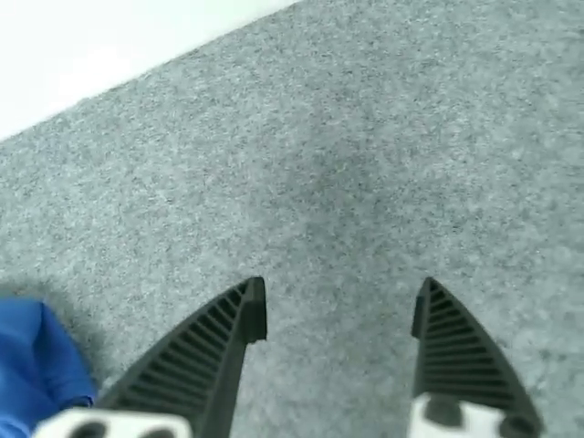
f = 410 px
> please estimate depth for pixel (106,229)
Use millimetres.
approximately 283 millimetres
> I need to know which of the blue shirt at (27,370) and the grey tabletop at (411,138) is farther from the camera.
the grey tabletop
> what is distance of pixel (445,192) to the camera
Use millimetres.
approximately 267 millimetres
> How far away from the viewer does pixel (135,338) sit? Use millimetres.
approximately 262 millimetres
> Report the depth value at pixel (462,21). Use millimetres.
approximately 301 millimetres
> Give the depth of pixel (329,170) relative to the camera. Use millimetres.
approximately 279 millimetres
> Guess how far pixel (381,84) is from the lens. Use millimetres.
approximately 293 millimetres
